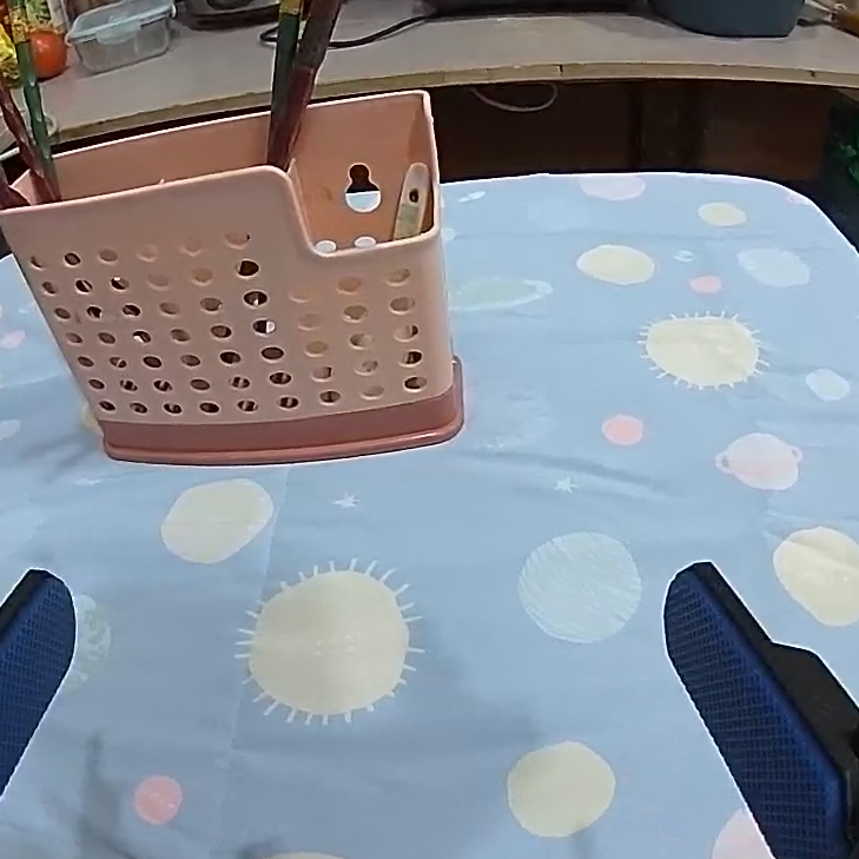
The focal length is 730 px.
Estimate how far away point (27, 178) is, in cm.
30.8
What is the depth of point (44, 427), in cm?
38.9
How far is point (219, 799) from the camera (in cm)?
22.0
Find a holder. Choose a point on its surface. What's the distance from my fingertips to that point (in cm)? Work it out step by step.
Where the fingertips would meet: pixel (376, 575), depth ≈ 12.9 cm
Holder: pixel (218, 309), depth ≈ 29.3 cm
Forward = object depth − fingertip depth = 29.3 − 12.9 = 16.4 cm
Right of the fingertips ≈ -6.3 cm
Down from the fingertips ≈ -6.3 cm
Total distance = √(forward² + right² + down²) = √(16.4² + (-6.3)² + (-6.3)²) = 18.7 cm
